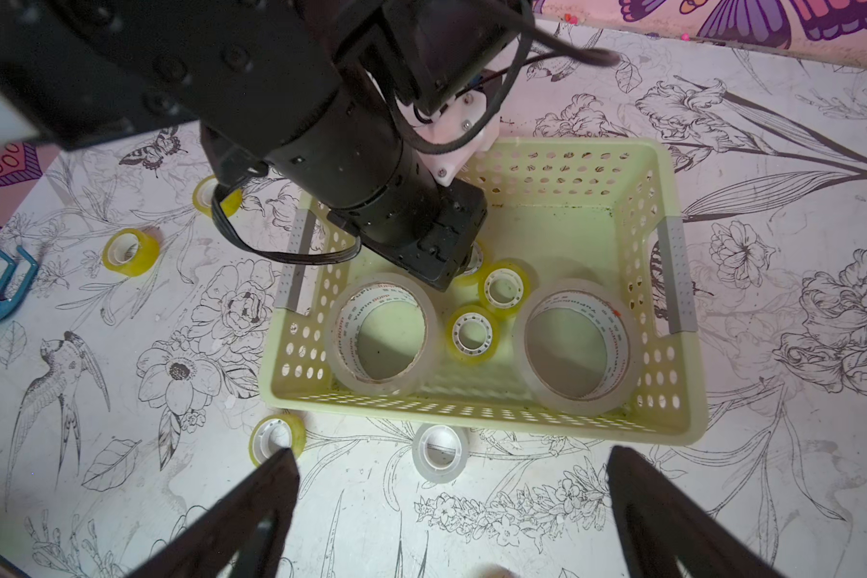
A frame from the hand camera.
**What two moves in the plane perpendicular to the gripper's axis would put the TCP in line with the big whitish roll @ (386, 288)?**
left 2.5 inches, down 1.8 inches

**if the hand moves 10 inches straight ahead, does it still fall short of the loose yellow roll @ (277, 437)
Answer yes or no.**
no

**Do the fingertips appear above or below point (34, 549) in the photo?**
above

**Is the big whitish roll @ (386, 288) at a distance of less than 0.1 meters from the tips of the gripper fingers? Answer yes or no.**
no

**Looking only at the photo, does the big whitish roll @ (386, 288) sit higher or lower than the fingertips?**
higher

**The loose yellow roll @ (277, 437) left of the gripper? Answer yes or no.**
yes

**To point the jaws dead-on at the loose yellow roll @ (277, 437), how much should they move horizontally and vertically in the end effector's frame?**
left 6.5 inches, down 6.5 inches

